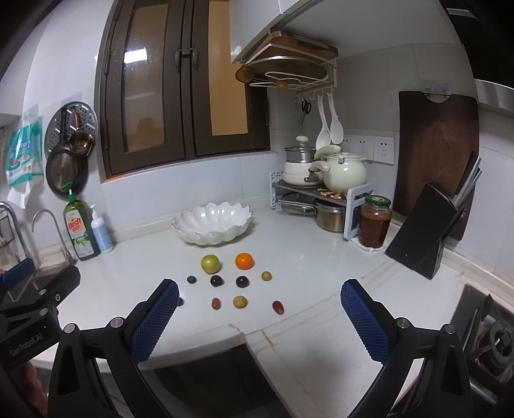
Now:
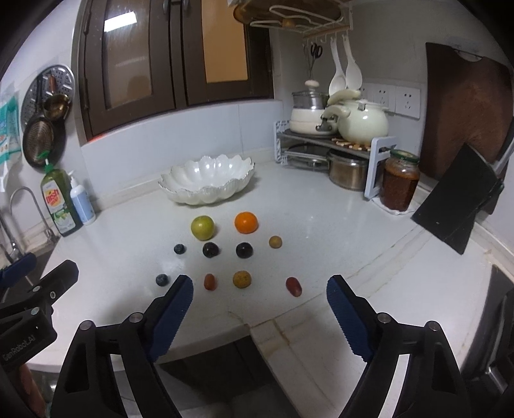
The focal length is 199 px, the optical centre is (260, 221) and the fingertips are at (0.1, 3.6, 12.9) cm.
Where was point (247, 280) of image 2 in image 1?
[243, 302]
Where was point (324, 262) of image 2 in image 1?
[305, 290]
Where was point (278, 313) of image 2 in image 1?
[266, 325]
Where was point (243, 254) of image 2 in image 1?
[241, 284]
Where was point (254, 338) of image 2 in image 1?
[247, 341]
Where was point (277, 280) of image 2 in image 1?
[266, 303]
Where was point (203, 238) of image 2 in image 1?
[211, 272]
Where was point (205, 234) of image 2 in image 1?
[212, 269]
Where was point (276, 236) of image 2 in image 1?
[266, 271]
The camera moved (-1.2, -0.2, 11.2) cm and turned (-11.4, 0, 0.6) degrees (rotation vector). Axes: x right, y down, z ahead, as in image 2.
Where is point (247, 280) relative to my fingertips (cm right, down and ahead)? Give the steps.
Match in image 1: (243, 302)
Lens distortion: too large to triangulate
Estimated depth: about 27.9 cm
Right of the camera: about -1.9 cm
Down from the camera: about 8.6 cm
From the fingertips = (right, down, depth) - fingertips = (-1.9, 8.6, 27.9) - (0.1, 3.6, 12.9) = (-2.0, 5.0, 15.0) cm
If I closed now, would that point be between the fingertips? no
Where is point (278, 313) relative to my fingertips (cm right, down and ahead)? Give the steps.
Match in image 1: (266, 325)
Lens distortion: too large to triangulate
Estimated depth: about 24.5 cm
Right of the camera: about 2.4 cm
Down from the camera: about 12.4 cm
From the fingertips = (right, down, depth) - fingertips = (2.4, 12.4, 24.5) - (0.1, 3.6, 12.9) = (2.3, 8.8, 11.6) cm
If I closed now, would that point be between the fingertips? no
